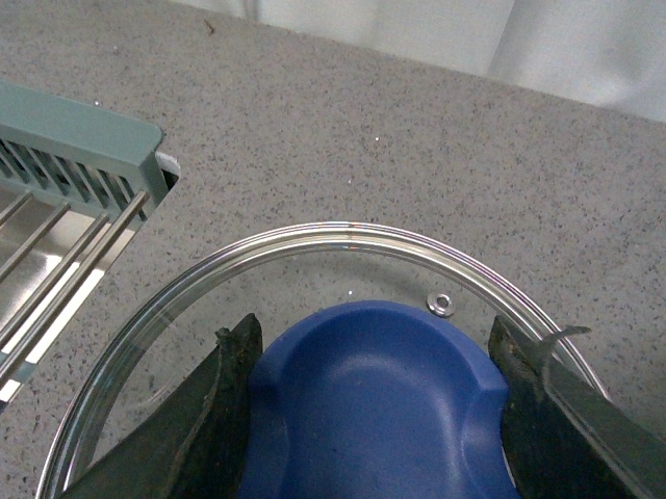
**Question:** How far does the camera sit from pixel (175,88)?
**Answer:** 11.9 inches

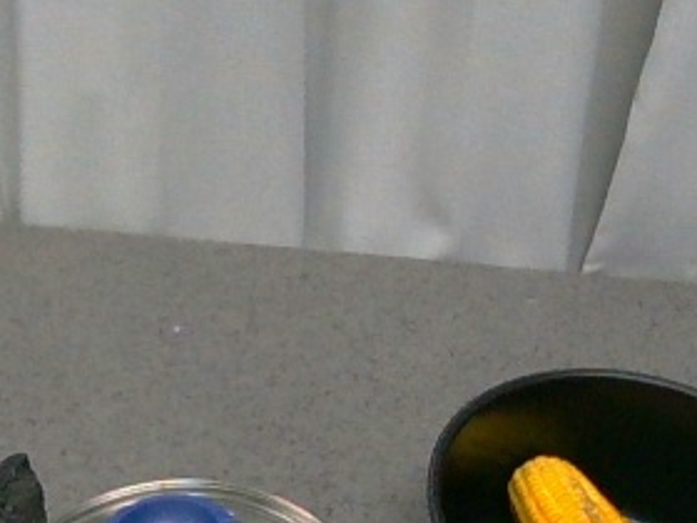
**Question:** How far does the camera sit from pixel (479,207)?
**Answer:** 27.0 inches

